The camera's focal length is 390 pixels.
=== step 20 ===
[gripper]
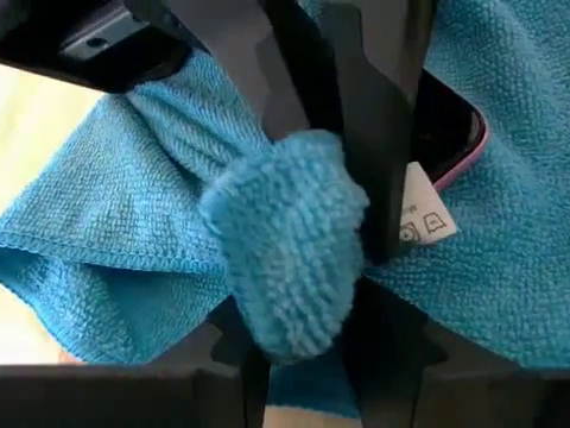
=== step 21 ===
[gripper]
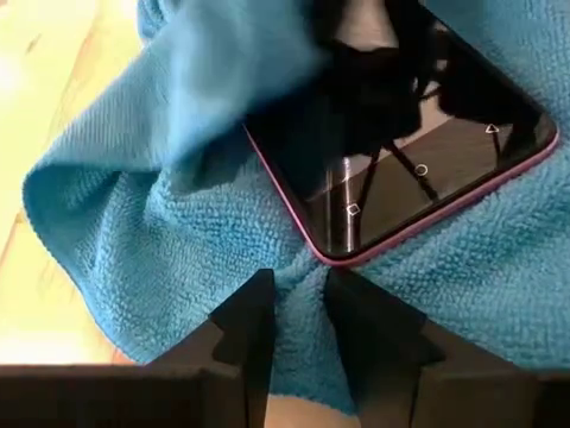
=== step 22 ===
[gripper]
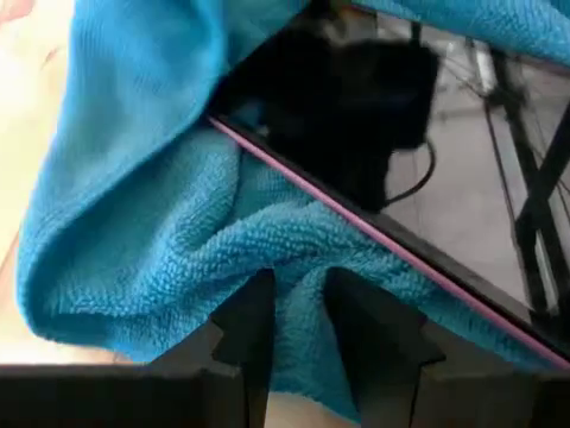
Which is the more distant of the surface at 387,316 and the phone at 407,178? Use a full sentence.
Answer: Out of the surface at 387,316 and the phone at 407,178, the one further from the camera is the phone at 407,178.
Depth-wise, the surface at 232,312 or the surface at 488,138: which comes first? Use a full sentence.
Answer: Weighing the surface at 232,312 against the surface at 488,138 for camera distance, the nearer is the surface at 232,312.
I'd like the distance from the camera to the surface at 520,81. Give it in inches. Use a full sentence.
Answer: Relative to the camera, the surface at 520,81 sits at a depth of 4.8 inches.
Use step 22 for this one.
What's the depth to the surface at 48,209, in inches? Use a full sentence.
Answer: Looking through the camera, the surface at 48,209 is about 4.9 inches away.
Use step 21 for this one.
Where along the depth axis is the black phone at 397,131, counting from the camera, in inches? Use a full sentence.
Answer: The image puts the black phone at 397,131 at a depth of 4.6 inches.
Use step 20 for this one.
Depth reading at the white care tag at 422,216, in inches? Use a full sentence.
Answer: The white care tag at 422,216 lies at roughly 3.5 inches from the camera.
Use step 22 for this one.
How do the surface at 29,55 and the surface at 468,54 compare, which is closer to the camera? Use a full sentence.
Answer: Of the surface at 29,55 and the surface at 468,54, nearest the camera position is the surface at 468,54.
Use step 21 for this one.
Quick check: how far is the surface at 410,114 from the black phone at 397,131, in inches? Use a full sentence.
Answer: The real-world distance between the surface at 410,114 and the black phone at 397,131 is approximately 0.3 inches.
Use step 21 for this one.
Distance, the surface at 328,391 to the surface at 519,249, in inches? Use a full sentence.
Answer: The distance from the surface at 328,391 to the surface at 519,249 is 2.4 inches.
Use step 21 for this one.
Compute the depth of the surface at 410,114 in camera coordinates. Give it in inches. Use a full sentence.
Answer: Looking through the camera, the surface at 410,114 is about 4.6 inches away.
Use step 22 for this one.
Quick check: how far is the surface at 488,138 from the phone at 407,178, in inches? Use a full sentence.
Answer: The distance from the surface at 488,138 to the phone at 407,178 is 1.1 inches.
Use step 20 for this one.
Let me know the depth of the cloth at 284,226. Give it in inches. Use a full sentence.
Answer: The distance between the lens and the cloth at 284,226 is 2.9 inches.
